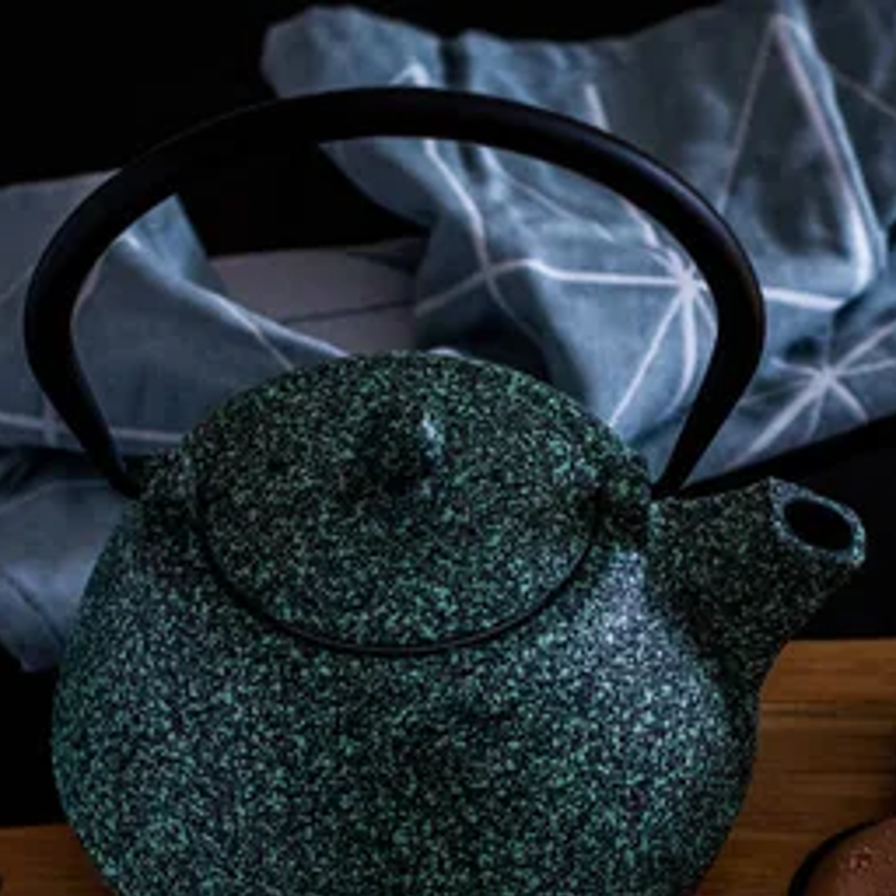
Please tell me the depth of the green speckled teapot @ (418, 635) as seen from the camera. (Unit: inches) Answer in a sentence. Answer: The distance from the camera to the green speckled teapot @ (418, 635) is 30.6in.
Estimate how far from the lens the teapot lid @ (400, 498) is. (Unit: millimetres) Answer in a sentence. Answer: The depth of the teapot lid @ (400, 498) is 783mm.
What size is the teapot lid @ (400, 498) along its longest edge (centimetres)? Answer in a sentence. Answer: The estimate for the length of the teapot lid @ (400, 498) is 9.4cm.
